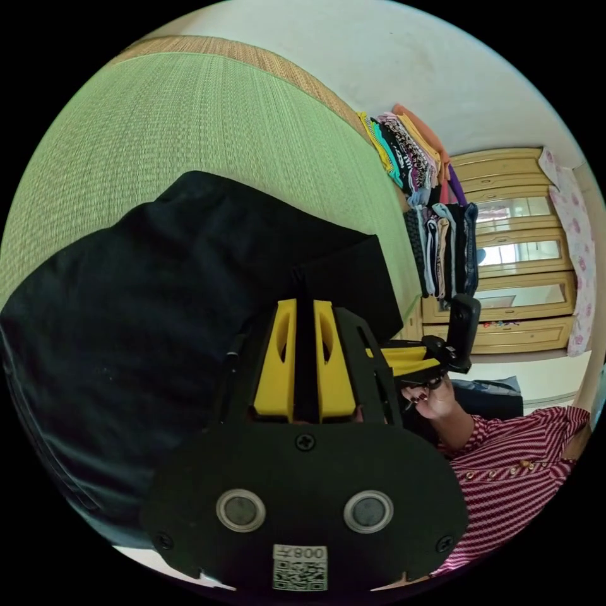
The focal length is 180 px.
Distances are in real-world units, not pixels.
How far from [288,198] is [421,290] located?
0.71m

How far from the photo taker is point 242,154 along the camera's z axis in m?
0.15

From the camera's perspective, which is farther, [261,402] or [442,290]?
[442,290]

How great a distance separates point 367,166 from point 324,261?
0.46 m

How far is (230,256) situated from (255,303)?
4.6cm

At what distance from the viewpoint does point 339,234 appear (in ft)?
0.83

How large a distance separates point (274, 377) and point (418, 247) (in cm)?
79.5

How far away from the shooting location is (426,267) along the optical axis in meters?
0.63

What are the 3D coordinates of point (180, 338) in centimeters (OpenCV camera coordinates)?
(-8.5, 2.0, 10.3)

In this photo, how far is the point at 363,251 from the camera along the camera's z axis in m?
0.28

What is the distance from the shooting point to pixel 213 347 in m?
0.12

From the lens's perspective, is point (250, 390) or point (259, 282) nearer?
point (250, 390)

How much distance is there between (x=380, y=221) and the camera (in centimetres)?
41.4

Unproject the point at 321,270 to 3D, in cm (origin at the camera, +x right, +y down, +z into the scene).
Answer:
(2.1, -4.7, 21.4)

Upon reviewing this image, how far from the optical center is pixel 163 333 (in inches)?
3.71

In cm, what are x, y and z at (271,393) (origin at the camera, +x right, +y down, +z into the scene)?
(-1.4, 3.4, 6.7)

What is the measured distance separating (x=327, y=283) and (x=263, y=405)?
0.18 m

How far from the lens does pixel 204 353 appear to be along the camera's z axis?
11.6 cm

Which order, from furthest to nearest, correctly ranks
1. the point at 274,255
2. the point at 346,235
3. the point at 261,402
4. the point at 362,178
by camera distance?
the point at 362,178, the point at 346,235, the point at 274,255, the point at 261,402

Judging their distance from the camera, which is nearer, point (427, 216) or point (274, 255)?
point (274, 255)

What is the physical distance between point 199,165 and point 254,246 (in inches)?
3.97

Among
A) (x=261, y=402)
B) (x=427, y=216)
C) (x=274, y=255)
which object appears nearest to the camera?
(x=261, y=402)

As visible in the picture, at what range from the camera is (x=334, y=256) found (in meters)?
0.23
